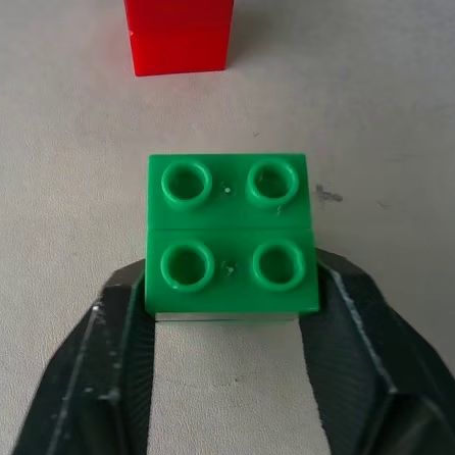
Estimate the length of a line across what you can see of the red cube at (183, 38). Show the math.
Actual size ≈ 3.2 cm
Opposite edges: (130, 38), (230, 38)
Apparent size = 230 - 130 = 100 px
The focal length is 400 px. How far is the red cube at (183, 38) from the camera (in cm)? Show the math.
Depth = focal length × actual size / apparent size = 400 × 3.2 / 100 = 12.8 cm
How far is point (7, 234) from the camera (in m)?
0.123
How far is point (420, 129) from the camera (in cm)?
13.2
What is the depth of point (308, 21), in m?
0.146
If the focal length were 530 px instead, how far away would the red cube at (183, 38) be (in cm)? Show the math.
Depth = focal length × actual size / apparent size = 530 × 3.2 / 100 = 17.0 cm
